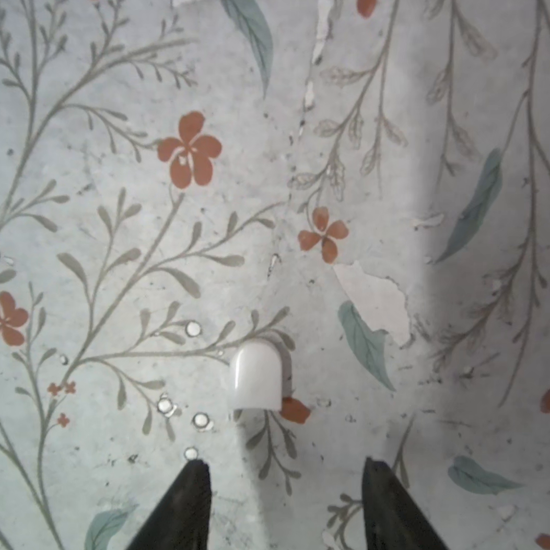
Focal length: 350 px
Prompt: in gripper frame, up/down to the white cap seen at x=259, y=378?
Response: up 14 millimeters

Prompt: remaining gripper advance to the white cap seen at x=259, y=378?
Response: 24 millimeters

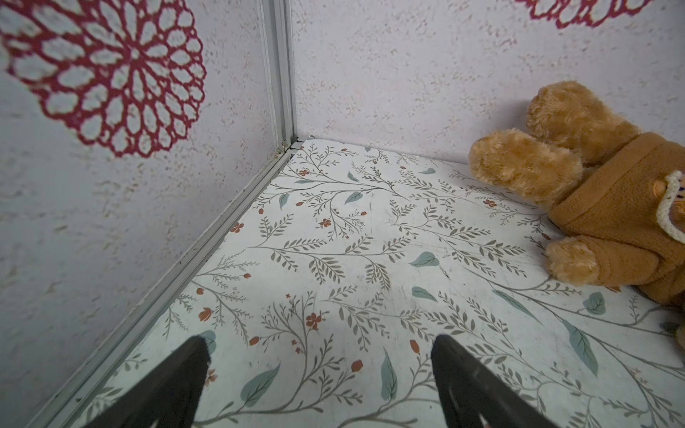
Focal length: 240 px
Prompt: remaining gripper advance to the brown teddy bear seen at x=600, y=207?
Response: 148 millimeters

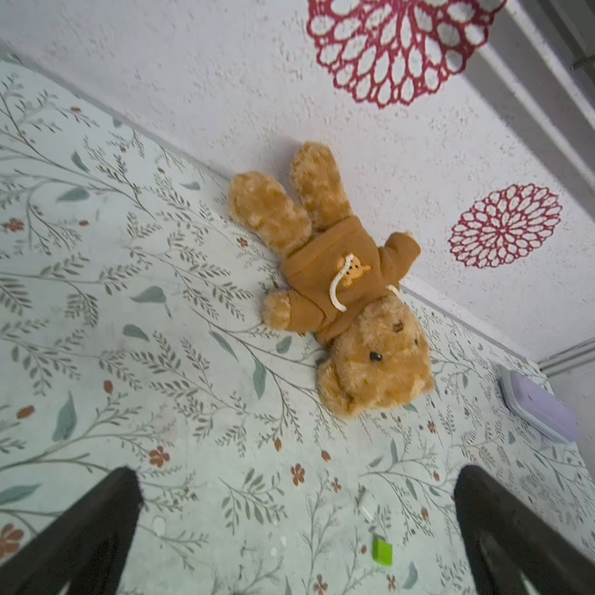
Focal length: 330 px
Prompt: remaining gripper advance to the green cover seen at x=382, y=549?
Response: 119 millimeters

